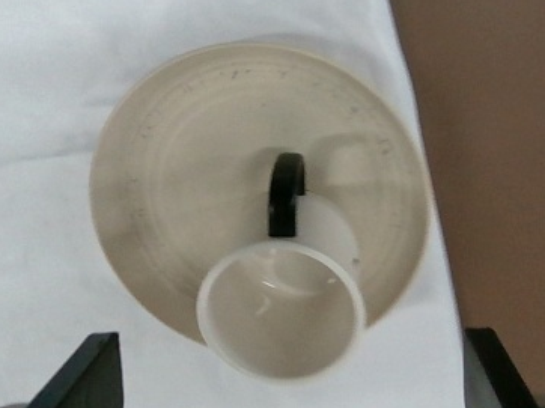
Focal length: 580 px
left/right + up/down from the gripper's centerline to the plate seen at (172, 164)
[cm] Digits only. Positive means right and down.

-9.6, -0.8

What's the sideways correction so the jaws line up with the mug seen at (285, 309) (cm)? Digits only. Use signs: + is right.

-2.0

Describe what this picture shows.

A mug lies on its side on a round plate, seen from above, with the tips of a gripper at the bottom corners.

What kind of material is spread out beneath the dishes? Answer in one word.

Cloth

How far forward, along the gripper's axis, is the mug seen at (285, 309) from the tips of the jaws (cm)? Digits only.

23.5

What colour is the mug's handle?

The mug's handle is black.

